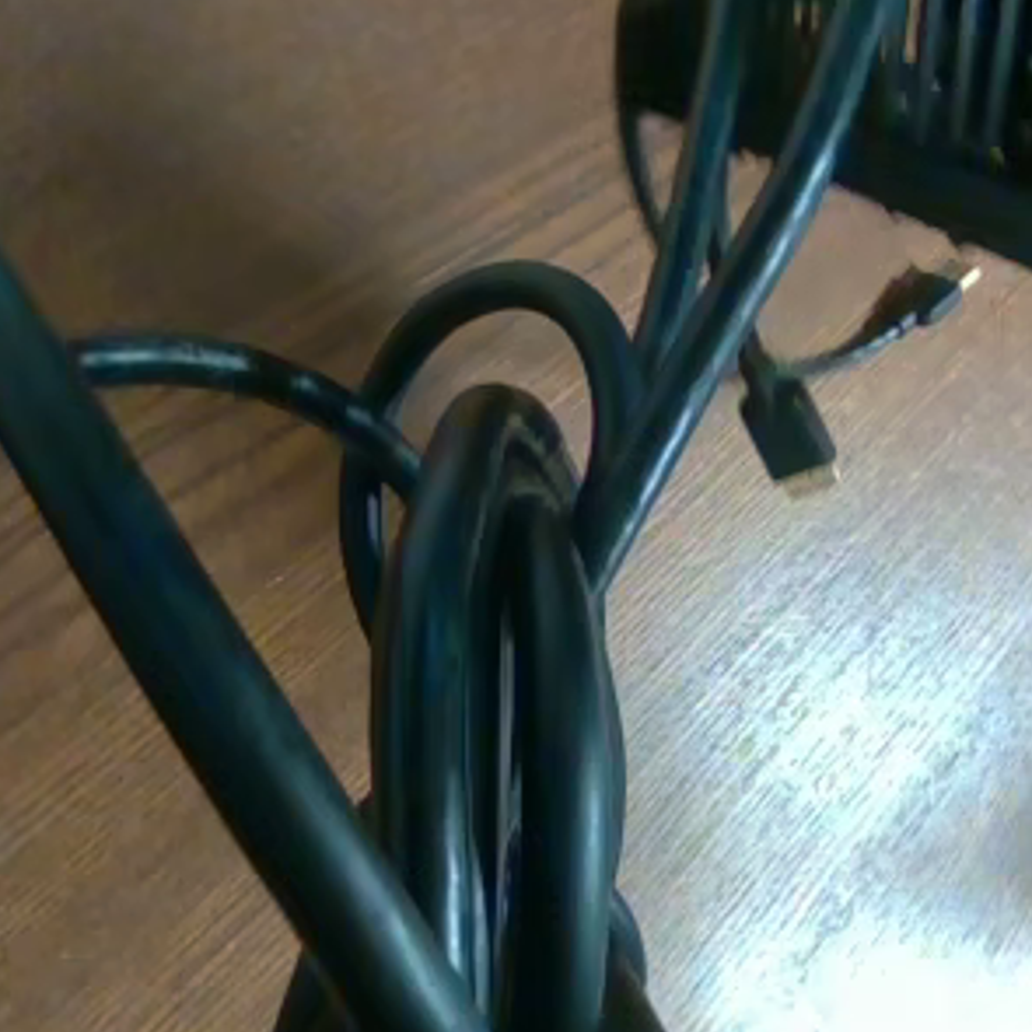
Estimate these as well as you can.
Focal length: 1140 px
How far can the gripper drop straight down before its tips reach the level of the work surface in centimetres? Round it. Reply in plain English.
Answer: The tips are 16 centimetres up.
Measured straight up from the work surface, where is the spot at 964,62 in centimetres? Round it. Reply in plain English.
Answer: It's 16 centimetres up.
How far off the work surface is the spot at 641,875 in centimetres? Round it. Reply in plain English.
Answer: Its height is 0 centimetres.
